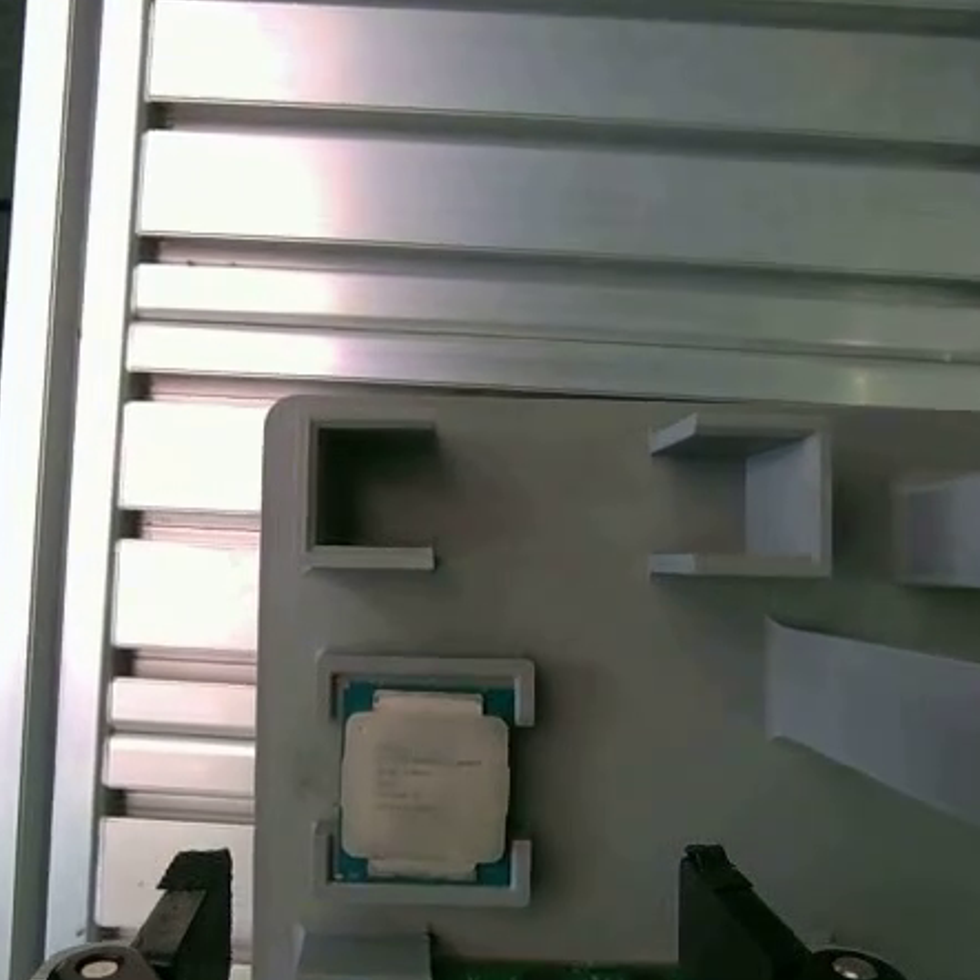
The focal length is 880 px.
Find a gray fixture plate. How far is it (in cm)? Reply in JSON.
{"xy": [544, 504], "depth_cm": 24.6}
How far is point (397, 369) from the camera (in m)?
0.25
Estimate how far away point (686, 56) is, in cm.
25.5
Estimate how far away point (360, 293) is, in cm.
25.5
